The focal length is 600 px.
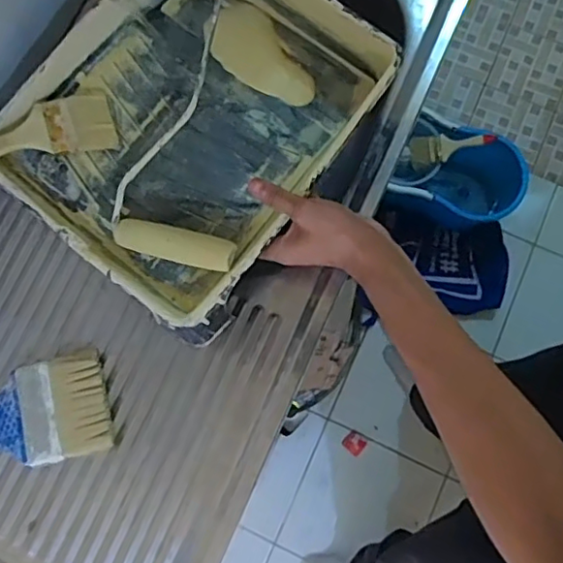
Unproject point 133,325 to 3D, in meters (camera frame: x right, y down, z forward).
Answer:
(-0.154, 0.044, 0.631)

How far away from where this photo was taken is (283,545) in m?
1.389

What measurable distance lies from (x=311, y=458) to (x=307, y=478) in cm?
4.3

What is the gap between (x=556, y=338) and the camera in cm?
142.3

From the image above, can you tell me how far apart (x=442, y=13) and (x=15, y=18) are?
1.523 feet

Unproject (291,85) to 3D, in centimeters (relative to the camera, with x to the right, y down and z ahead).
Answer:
(1.0, -20.8, 62.1)

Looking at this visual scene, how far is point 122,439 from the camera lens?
614 millimetres

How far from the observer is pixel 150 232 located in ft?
1.841

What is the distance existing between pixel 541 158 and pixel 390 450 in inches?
32.65

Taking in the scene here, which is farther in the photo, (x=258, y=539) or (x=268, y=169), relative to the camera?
(x=258, y=539)

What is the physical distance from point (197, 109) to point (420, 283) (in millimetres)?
292

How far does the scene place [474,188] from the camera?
1496 mm

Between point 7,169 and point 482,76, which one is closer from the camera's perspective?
point 7,169

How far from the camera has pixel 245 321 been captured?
0.631 m

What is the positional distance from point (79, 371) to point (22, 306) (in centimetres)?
10.6

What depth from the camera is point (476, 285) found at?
1.455 meters

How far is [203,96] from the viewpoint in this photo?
609mm

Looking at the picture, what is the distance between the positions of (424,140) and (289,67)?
77.9 centimetres

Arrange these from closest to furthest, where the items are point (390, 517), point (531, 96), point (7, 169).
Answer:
point (7, 169)
point (390, 517)
point (531, 96)

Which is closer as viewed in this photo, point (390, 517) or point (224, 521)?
point (224, 521)

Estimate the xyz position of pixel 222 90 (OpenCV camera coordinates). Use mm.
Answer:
(-62, -199, 611)

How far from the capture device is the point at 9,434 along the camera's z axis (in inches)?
23.54

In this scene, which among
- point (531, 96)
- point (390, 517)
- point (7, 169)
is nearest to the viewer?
point (7, 169)
